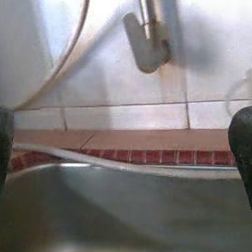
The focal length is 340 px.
nearer item, point (20, 73) vs point (197, 60) = point (197, 60)
camera range to point (41, 119) (inches) = 20.7
camera-to-point (205, 152) distance (inches) = 15.2
range to point (66, 170) (inches) = 17.1
viewer distance to point (59, 202) (inches) = 17.6
lens-to-point (106, 209) distance (inches) = 17.1
range point (106, 209) to point (205, 152) (inches) = 5.7
